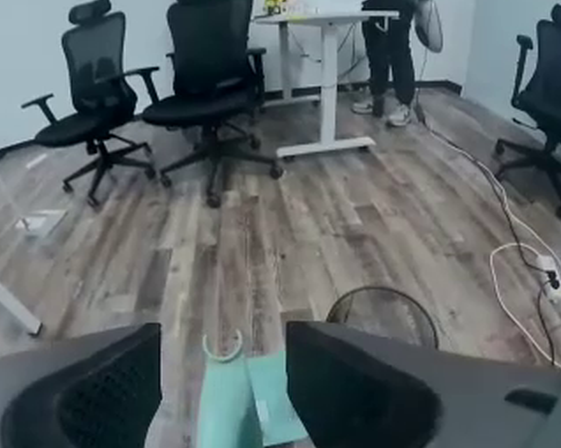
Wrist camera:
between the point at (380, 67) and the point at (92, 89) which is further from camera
The point at (380, 67)

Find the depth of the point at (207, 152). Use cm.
Approx. 135 cm

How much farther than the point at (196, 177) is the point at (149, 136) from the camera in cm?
Approx. 48 cm

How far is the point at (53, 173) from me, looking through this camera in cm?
Approx. 159 cm

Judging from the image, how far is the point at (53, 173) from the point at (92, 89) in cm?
Approx. 83 cm

